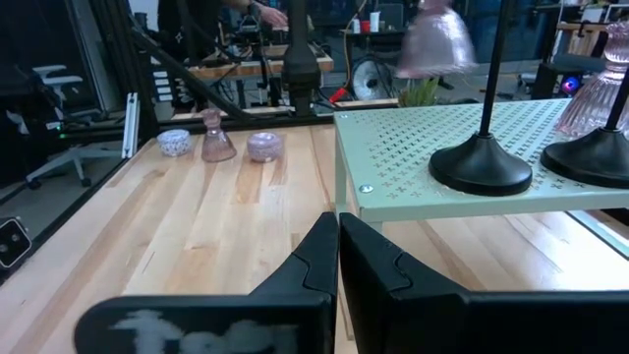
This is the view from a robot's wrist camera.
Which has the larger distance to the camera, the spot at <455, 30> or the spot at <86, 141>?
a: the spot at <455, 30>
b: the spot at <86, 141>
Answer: b
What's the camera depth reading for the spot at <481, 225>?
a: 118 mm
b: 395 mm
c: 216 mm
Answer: b
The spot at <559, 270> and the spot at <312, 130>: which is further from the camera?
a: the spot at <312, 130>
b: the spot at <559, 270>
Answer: a
